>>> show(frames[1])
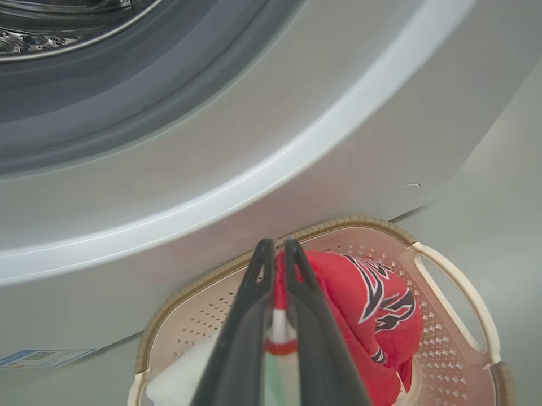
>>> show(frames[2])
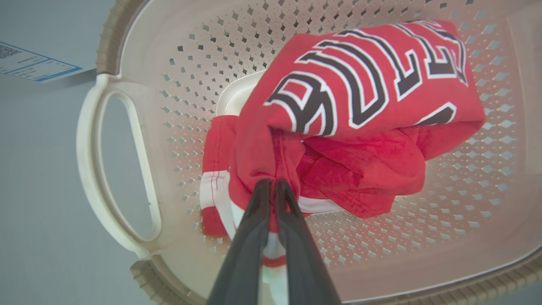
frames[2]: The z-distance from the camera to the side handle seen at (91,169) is 10.6 centimeters.
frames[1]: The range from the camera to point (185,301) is 26.6 centimeters.
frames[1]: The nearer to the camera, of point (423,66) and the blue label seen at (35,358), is point (423,66).
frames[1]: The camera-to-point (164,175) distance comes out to 17.4 centimeters.
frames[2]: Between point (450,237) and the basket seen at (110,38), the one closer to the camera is the basket seen at (110,38).
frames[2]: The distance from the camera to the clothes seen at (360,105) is 10.3 centimeters.
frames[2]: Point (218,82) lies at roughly 22.2 centimeters from the camera.
